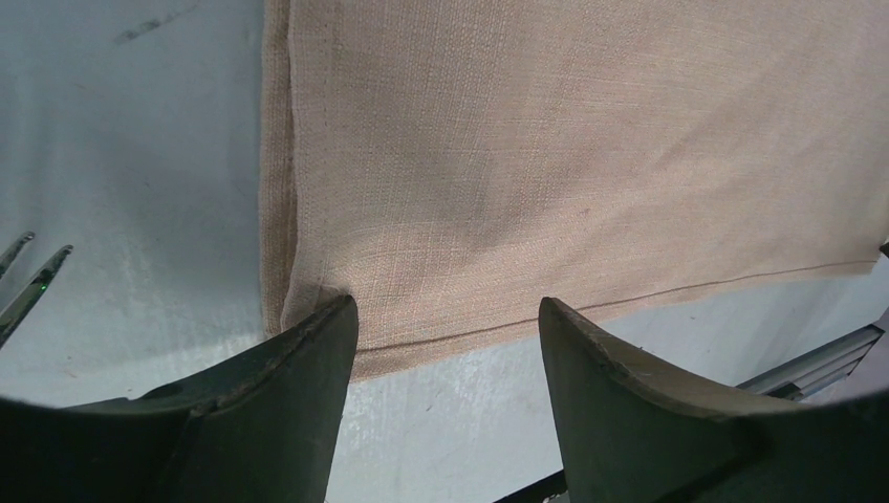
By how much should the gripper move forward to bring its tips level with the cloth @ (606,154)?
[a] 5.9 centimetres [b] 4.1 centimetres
[a]
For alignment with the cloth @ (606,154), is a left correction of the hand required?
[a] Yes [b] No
[b]
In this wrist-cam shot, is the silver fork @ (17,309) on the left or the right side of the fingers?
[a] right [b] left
[b]
